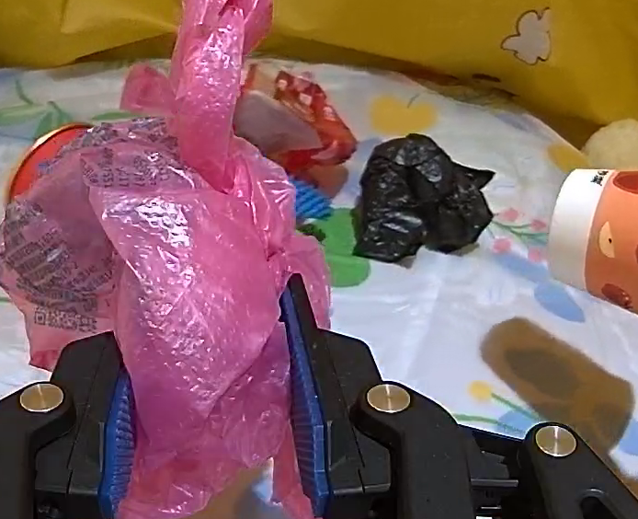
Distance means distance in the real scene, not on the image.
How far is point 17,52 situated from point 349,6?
307mm

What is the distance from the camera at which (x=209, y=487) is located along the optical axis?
11.2 cm

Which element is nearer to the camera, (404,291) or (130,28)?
(404,291)

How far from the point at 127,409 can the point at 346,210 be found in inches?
12.18

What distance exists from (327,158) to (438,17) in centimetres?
23.6

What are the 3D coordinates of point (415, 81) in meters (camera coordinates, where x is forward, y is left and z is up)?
(0.548, -0.103, 0.177)

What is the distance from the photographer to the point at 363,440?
0.261 feet

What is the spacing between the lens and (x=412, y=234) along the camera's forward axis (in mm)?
340

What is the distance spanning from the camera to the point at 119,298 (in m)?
0.090

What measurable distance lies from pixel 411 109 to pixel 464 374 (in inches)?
11.72

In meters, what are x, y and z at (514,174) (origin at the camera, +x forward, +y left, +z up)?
(0.455, -0.168, 0.066)

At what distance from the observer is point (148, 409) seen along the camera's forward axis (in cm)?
8.8

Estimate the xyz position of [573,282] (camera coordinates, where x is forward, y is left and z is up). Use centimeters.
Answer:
(23.4, -11.5, -1.4)

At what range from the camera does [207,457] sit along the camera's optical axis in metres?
0.106

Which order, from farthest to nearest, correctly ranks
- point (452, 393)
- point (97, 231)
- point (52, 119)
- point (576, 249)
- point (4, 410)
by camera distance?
point (52, 119) > point (452, 393) > point (576, 249) > point (97, 231) > point (4, 410)

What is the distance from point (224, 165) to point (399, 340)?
205mm

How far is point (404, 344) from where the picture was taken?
0.290m

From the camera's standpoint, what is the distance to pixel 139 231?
0.091m

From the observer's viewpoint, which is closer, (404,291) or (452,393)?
(452,393)

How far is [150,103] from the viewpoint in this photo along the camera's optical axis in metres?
0.356

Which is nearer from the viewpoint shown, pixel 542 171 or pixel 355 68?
pixel 542 171

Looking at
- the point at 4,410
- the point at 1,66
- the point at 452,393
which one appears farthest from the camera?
the point at 1,66

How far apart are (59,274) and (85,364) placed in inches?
0.96
